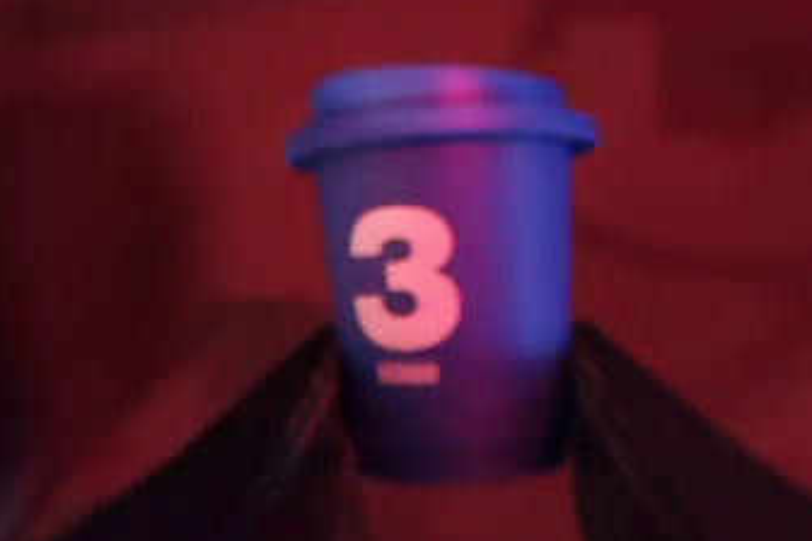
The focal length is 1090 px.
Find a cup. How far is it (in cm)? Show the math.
Position in the image: (441, 163)
Endpoints: (442, 66), (442, 481)
Span in the image = 481 − 66 = 415 px
Physical span ≈ 4.2 cm
Depth = focal length × physical span ÷ span in the image = 1090 × 4.2 ÷ 415 = 11.0 cm
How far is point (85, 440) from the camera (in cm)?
25.5
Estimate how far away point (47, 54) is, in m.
0.272
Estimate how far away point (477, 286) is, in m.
0.110
